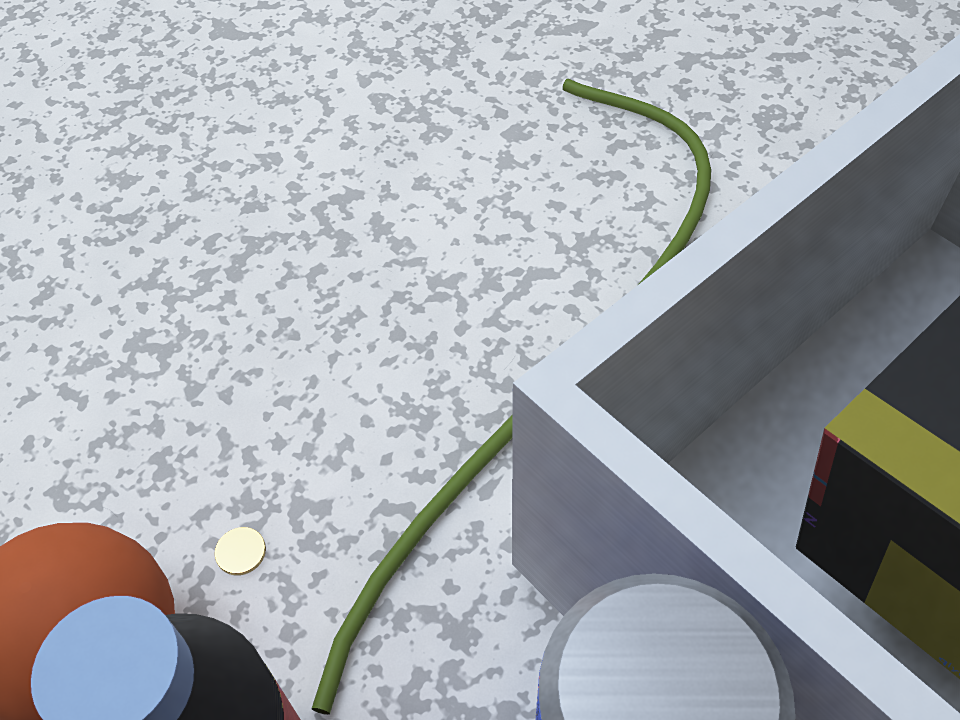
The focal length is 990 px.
Comparing pixel [613, 596] and the coin at [240, 551], the more distant object is the coin at [240, 551].
As far as I can tell, pixel [936, 709] is twenty-one centimetres from the camera.
The photo places pixel [620, 437] at a depth of twenty-five centimetres.
In this photo, of pixel [414, 516] and pixel [115, 80], the more distant one is pixel [115, 80].
The distance of the coin at [240, 551] from pixel [889, 469] is about twenty-three centimetres.
From where the picture was taken, pixel [737, 565] is about twenty-three centimetres away.
The estimated depth of pixel [889, 469] from the camera is twenty-four centimetres.
